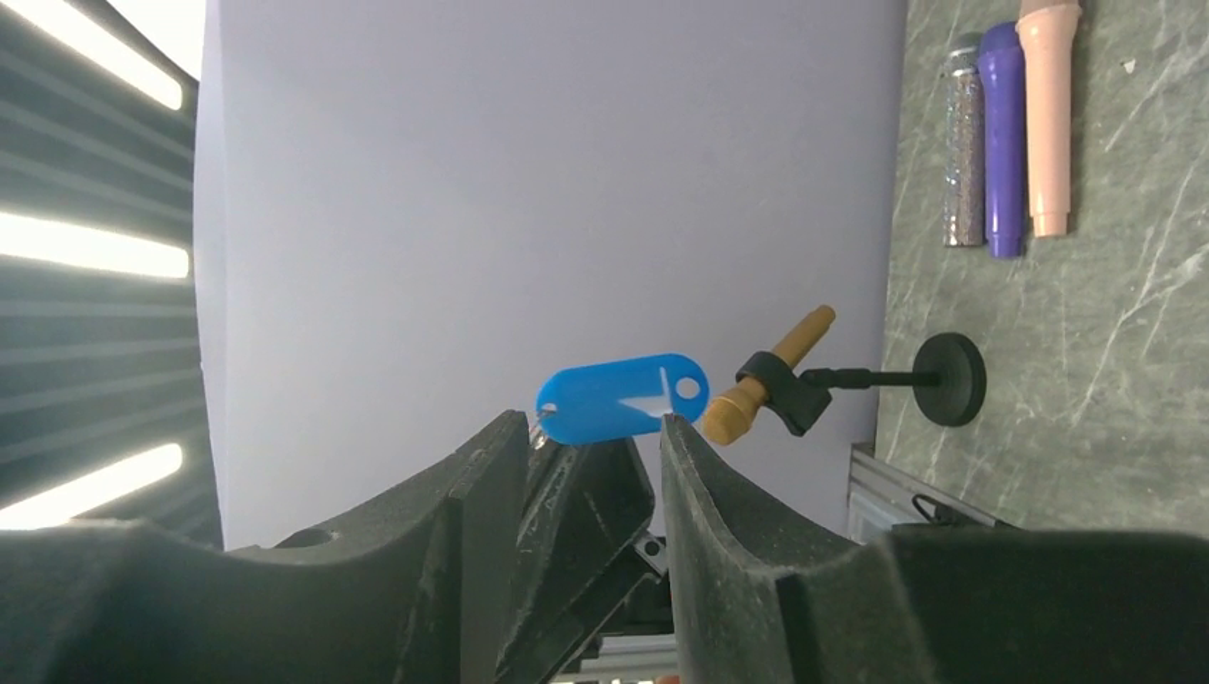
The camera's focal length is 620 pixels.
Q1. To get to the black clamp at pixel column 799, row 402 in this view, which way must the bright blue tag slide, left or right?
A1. right

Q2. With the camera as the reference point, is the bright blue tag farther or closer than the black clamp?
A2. closer

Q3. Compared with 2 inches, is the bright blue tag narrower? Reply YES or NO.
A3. YES

